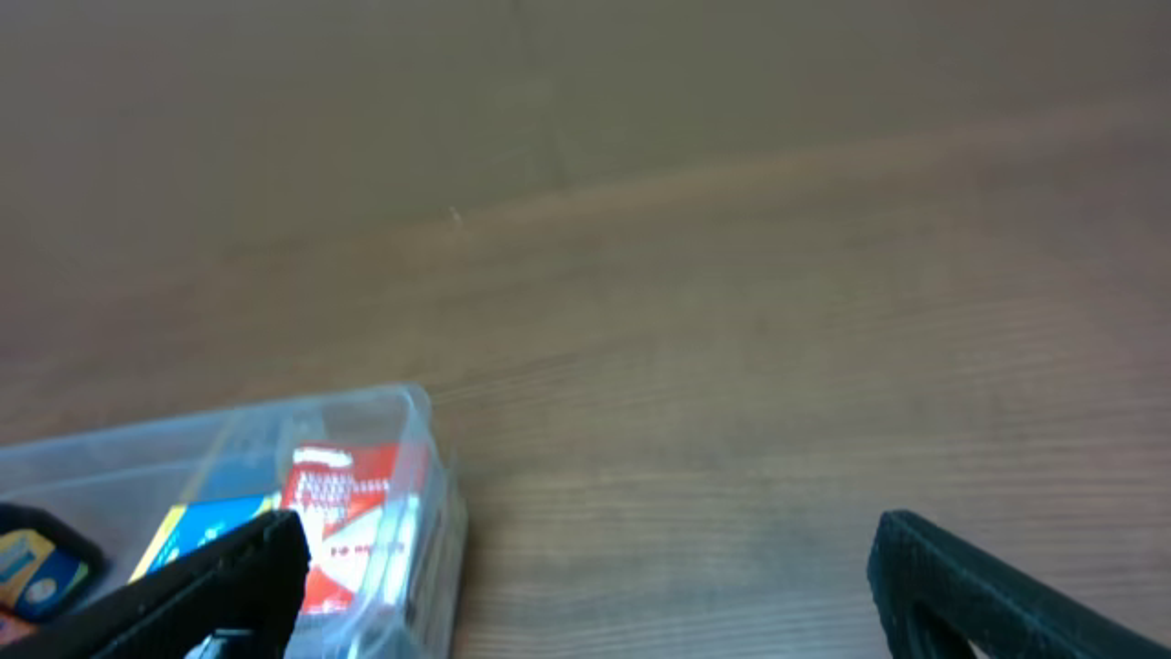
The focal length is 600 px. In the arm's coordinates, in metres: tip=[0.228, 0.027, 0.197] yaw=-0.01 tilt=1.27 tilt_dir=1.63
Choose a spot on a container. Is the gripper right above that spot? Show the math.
Container: pixel (107, 478)
Where the gripper would land: below the image
Error right in the image ≈ -0.333 m
Error up in the image ≈ 0.156 m
Image right, in the arm's axes = (cos(yaw), sin(yaw)) = (cos(-0.01), sin(-0.01)) = (1.000, -0.010)
Image up, in the arm's axes = (-sin(yaw), cos(yaw)) = (0.010, 1.000)
Move = error right · image right + error up · image up = -0.333 · (1.000, -0.010) + 0.156 · (0.010, 1.000) = (-0.331, 0.159) m
Goal = tip + move = (0.228, 0.027) + (-0.331, 0.159) = (-0.103, 0.186) m
Length of the move = √((-0.331)² + 0.159²) = 0.367 m
Lined up (within 0.02 m)? 0.367 ≥ 0.02, so no
